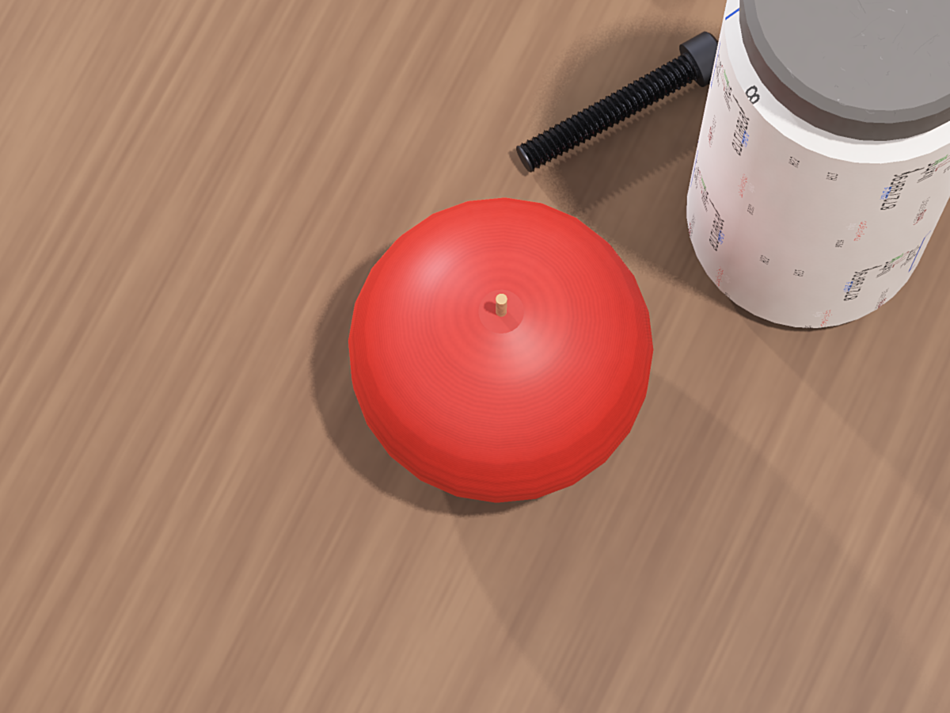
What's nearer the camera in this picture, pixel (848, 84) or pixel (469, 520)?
Pixel (848, 84)

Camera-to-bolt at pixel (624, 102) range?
About 0.762 m

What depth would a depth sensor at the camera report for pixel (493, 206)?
About 0.707 m

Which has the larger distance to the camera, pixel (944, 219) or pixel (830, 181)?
Pixel (944, 219)

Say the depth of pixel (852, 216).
About 0.662 m

